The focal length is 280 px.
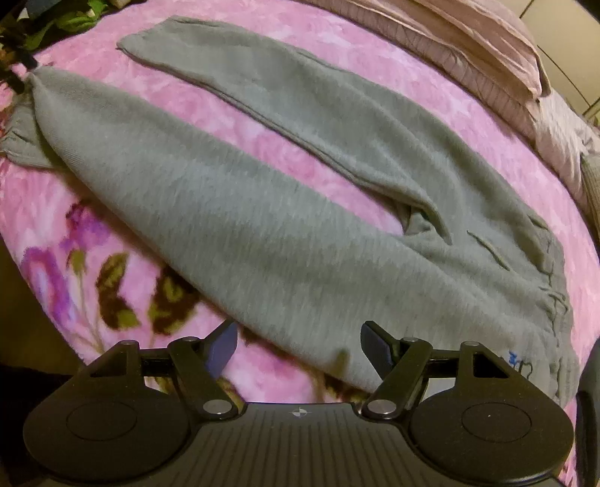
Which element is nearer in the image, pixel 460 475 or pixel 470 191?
pixel 460 475

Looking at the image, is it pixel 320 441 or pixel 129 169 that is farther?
pixel 129 169

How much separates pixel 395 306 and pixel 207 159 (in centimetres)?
17.4

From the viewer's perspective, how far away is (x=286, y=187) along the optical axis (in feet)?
0.634

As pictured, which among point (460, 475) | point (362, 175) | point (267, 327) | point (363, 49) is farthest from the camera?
point (363, 49)

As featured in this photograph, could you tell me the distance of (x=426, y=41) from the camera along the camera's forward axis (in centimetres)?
42.5

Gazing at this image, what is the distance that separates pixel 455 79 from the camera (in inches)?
18.57

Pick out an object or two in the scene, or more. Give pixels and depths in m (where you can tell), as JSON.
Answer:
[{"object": "pink floral blanket", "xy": [56, 232], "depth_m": 0.186}, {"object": "waistband", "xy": [551, 292]}]

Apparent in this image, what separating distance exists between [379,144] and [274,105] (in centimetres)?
12.4

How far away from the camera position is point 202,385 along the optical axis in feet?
0.223

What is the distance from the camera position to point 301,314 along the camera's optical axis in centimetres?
18.3

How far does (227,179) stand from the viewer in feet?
0.646

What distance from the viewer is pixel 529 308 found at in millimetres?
264

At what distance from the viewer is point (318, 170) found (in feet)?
0.846

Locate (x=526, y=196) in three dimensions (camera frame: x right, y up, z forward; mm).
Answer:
(436, 129, 379)

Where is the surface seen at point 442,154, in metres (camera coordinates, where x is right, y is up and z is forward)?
(0.200, 0.146, 0.317)

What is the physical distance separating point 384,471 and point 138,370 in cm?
6.8

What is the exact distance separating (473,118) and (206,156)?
532 mm
